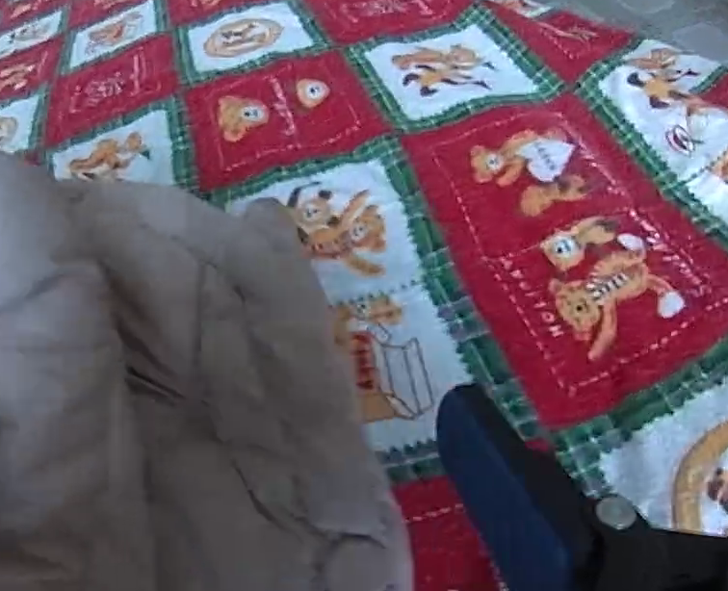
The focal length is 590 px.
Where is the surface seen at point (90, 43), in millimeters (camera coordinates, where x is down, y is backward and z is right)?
(-201, -402, -211)

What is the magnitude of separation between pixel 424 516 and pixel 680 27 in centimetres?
159.9

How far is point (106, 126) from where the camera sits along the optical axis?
1.032ft

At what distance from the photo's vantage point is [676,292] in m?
0.188

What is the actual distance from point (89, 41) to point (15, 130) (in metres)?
0.118

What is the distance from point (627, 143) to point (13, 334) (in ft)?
0.807

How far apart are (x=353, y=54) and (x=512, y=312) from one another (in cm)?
19.4

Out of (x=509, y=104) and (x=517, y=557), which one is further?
(x=509, y=104)

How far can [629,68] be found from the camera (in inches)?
10.56

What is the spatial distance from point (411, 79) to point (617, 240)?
146 mm

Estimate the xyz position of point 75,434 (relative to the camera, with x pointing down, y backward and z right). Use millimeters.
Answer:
(30, -107, -56)

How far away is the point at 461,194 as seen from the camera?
0.240 meters

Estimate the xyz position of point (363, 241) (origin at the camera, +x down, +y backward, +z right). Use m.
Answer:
(-0.021, -0.232, 0.000)

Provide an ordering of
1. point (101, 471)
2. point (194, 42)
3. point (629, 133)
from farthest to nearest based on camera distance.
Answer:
point (194, 42)
point (629, 133)
point (101, 471)

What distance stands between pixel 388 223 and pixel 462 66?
0.122m

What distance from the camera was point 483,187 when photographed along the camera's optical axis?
0.789 ft

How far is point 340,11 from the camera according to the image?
0.360 metres

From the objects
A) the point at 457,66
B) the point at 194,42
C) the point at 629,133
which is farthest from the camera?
the point at 194,42

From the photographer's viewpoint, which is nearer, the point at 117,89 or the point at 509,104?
the point at 509,104

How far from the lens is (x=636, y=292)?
19.3 centimetres

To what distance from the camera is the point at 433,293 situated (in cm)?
21.2

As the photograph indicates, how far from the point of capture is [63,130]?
0.323 metres

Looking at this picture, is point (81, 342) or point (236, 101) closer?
point (81, 342)
